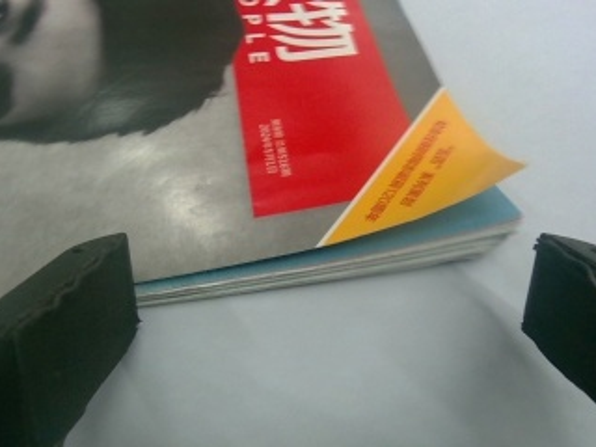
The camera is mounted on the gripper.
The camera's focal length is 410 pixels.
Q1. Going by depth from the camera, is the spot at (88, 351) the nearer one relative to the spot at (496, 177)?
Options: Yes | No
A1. Yes

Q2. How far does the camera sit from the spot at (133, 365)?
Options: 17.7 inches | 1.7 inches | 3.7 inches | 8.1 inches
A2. 3.7 inches

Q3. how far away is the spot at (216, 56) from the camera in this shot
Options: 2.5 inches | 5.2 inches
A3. 5.2 inches

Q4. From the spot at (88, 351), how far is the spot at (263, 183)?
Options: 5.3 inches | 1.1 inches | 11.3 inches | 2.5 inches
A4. 2.5 inches

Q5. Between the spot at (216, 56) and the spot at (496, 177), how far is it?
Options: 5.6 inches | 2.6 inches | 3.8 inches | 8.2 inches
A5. 3.8 inches

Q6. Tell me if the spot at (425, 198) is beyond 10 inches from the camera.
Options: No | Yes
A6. No

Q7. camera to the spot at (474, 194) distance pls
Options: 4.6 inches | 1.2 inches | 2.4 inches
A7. 4.6 inches

